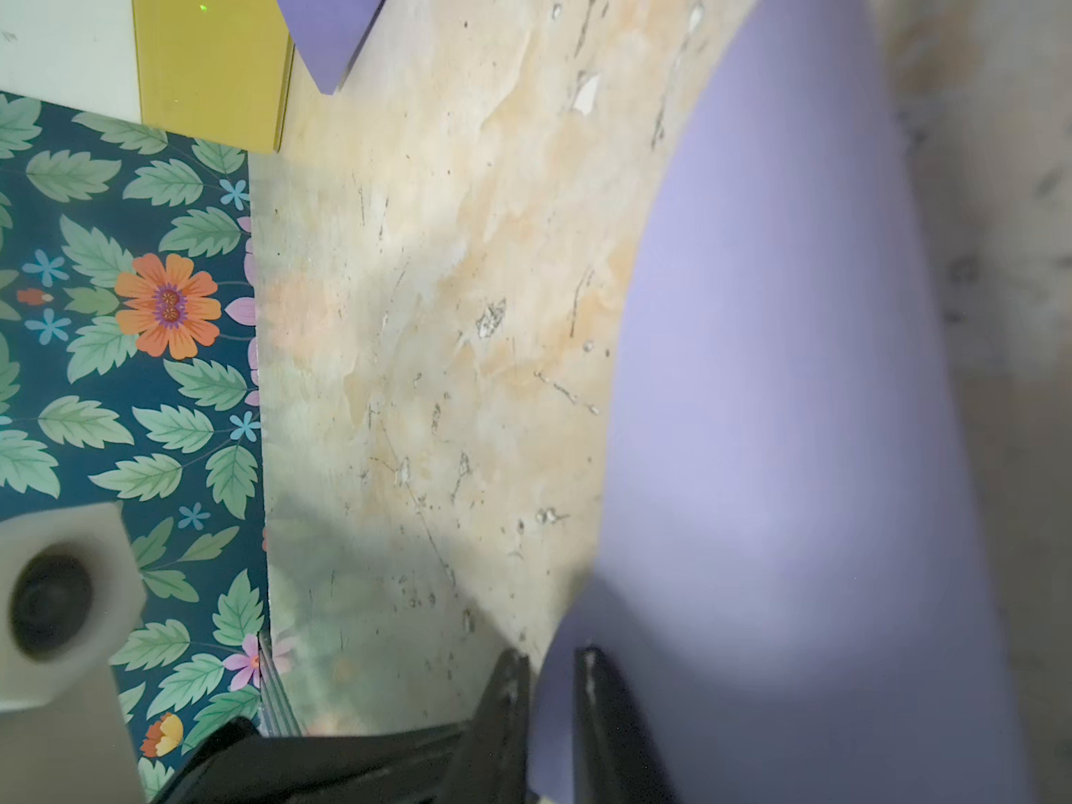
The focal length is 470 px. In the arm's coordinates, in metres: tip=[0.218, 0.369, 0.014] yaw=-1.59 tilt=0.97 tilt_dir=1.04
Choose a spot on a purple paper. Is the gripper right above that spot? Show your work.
Purple paper: at (324, 39)
Going straight down, the gripper lands at: (556, 667)
Gap right in the picture ≈ -0.137 m
Gap up in the picture ≈ 0.184 m
Picture right, in the arm's axes = (cos(yaw), sin(yaw)) = (cos(-1.59), sin(-1.59)) = (-0.019, -1.000)
Picture up, in the arm's axes = (-sin(yaw), cos(yaw)) = (1.000, -0.019)
Move = gap right * picture right + gap up * picture up = -0.137 * (-0.019, -1.000) + 0.184 * (1.000, -0.019) = (0.187, 0.134) m
New position = tip + move = (0.218, 0.369) + (0.187, 0.134) = (0.405, 0.503) m
Length of the move = sqrt(0.187^2 + 0.134^2) = 0.230 m
Lined up (within 0.02 m)? 0.230 >= 0.02, so no
